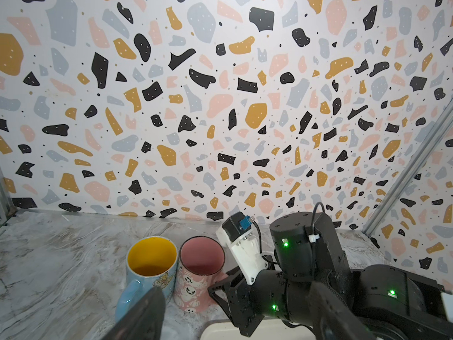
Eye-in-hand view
To line up with the gripper, the pink mug at pixel 201,253 must be moved to the right in this image.
To align with the gripper, the blue mug at pixel 152,255 must be shifted in the image frame to the right.
